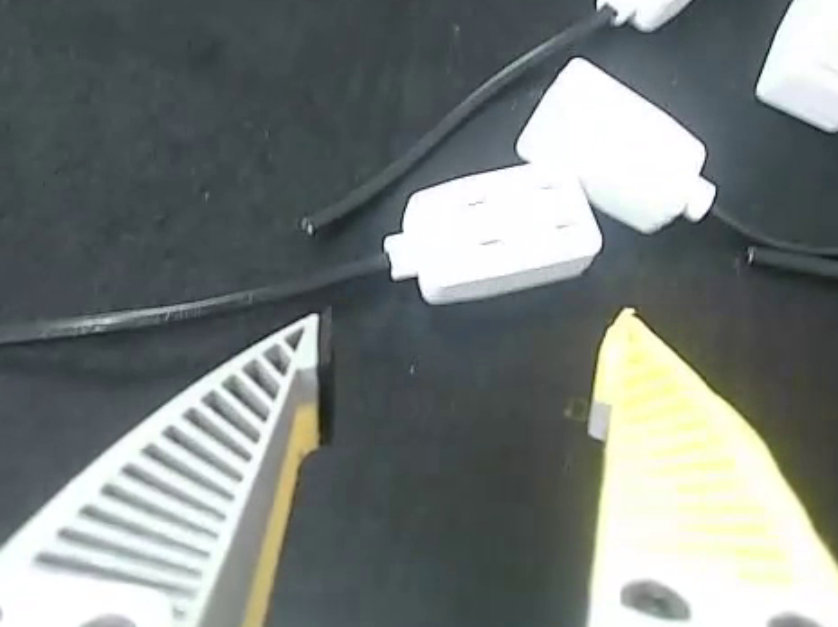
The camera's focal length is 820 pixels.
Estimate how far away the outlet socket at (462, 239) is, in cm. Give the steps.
True span ≈ 5.6 cm
Edges: (388, 258), (591, 209)
Apparent span = sqrt((591 - 388)^2 + (258 - 209)^2) = 209 px
Distance = focal length * true span / apparent span = 820 * 5.6 / 209 = 22.0 cm
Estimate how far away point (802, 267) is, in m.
0.241
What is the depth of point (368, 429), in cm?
21.2
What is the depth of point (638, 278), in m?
0.237
